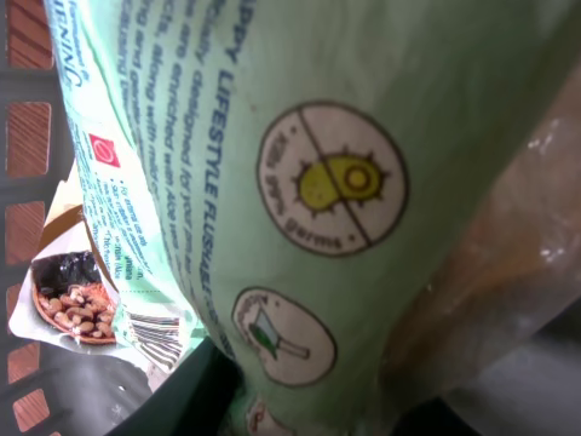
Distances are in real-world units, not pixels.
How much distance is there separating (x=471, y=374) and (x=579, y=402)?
0.023 meters

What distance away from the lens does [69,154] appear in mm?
136

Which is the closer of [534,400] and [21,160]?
[534,400]

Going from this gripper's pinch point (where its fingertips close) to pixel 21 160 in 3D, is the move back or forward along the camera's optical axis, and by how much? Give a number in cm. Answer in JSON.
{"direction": "forward", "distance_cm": 3.0}

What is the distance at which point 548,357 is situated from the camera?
9.0 cm

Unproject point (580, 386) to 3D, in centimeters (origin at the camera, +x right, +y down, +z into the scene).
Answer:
(6.7, 3.9, 8.9)

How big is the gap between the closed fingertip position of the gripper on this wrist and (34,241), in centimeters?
10.9

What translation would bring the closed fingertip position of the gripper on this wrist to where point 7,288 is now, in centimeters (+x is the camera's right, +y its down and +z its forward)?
(-10.6, -0.8, 5.2)

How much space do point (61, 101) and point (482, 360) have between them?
14.3cm

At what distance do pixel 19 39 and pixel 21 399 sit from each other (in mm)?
156

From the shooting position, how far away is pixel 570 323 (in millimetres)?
86

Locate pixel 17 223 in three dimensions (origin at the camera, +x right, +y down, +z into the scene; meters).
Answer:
(-0.094, 0.002, 0.136)

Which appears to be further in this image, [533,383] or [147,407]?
[533,383]

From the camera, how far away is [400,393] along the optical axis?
6.7 cm

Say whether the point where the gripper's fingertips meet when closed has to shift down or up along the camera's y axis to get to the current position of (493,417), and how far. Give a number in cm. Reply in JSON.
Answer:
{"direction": "down", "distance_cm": 1.8}

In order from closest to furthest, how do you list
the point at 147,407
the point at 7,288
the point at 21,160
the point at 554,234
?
the point at 147,407, the point at 554,234, the point at 21,160, the point at 7,288

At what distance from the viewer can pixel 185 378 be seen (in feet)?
0.229

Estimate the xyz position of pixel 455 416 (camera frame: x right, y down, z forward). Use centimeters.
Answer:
(2.6, 3.1, 6.0)

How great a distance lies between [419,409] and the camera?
61 millimetres

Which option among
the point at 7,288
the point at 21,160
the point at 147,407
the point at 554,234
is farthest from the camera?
the point at 7,288

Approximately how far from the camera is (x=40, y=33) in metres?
0.110

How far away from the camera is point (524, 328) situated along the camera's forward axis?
89mm

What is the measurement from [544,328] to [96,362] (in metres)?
0.187

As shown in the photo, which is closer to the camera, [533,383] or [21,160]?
[533,383]

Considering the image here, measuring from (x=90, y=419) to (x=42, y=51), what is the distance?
174 millimetres

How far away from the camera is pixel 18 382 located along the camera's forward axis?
174 mm
